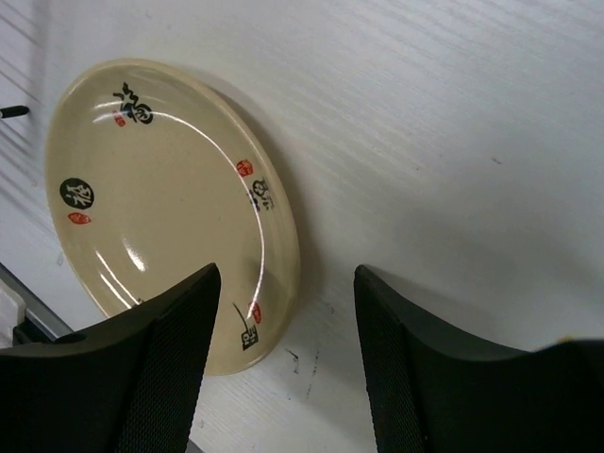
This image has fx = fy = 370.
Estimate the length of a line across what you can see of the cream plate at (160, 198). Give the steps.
Physical size ≈ 15.0 cm
Opposite edges: (87, 71), (258, 362)
Size in pixels = √((258 - 87)² + (362 - 71)²) = 338 px
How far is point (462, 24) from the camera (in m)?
0.109
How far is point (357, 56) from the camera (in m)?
0.125
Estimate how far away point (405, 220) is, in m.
0.136
